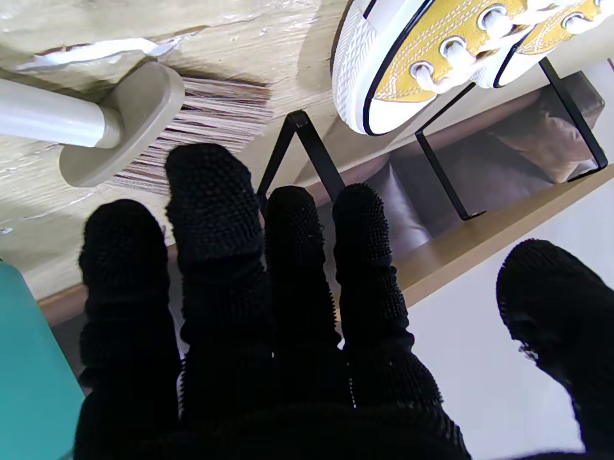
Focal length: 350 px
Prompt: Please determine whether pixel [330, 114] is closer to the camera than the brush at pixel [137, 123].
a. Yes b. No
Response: b

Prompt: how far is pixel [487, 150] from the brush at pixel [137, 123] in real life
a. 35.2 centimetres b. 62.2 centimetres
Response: b

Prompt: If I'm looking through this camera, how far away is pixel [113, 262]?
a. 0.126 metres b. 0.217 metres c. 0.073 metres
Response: c

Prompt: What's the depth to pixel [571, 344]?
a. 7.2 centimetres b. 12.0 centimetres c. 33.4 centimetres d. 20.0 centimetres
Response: a

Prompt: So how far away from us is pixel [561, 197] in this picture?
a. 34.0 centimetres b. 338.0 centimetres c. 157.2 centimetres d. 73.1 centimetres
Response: a

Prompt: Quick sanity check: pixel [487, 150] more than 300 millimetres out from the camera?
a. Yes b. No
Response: a

